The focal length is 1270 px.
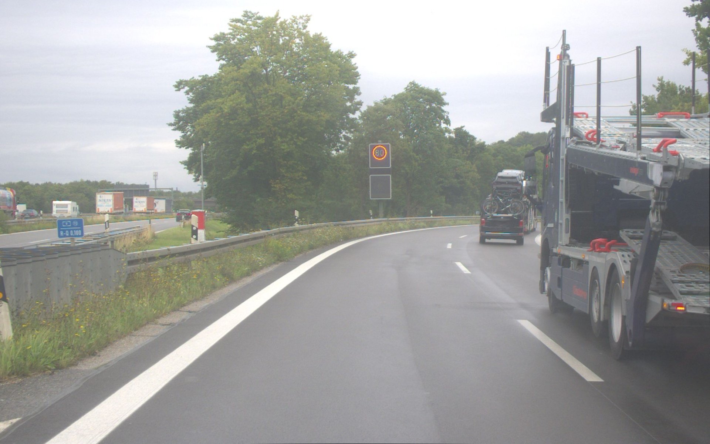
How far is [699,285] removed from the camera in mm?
10392

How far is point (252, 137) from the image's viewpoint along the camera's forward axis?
165ft

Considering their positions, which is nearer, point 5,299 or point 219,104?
point 5,299

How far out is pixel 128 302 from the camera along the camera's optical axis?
615 inches

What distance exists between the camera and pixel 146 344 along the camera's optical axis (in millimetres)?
13616

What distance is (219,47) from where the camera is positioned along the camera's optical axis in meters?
53.5

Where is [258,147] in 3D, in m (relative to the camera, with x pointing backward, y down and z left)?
(-50.58, -2.79, 3.76)

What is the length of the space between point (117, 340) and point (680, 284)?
5.75 m

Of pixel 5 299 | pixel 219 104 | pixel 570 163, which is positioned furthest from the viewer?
pixel 219 104

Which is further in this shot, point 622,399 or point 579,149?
point 579,149

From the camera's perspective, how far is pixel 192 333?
14669 mm

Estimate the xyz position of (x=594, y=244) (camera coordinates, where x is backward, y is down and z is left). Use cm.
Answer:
(-1650, 34, -315)

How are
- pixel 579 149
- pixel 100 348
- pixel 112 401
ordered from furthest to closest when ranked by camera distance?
pixel 579 149
pixel 100 348
pixel 112 401

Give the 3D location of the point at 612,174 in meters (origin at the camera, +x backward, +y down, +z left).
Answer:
(-14.03, -0.47, -2.88)

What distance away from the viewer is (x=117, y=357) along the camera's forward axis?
1230cm

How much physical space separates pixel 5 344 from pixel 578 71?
321 inches

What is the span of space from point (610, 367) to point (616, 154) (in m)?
2.33

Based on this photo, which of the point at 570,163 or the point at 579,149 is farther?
the point at 570,163

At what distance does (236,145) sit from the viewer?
5108cm

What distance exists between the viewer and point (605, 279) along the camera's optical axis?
13709 mm

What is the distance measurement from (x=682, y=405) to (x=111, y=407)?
4.46 metres

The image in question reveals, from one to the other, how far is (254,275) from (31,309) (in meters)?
12.0

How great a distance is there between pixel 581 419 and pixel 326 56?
42.2m
